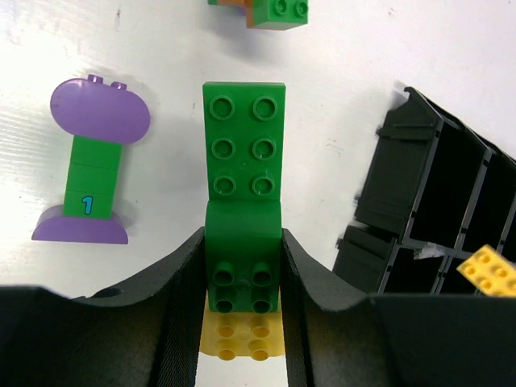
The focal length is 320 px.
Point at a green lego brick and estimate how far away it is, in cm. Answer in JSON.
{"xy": [244, 113], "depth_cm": 12.0}
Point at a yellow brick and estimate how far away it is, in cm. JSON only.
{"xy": [486, 269], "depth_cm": 26.7}
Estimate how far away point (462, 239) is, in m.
0.40
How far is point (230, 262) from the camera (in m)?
0.13
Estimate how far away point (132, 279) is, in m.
0.09
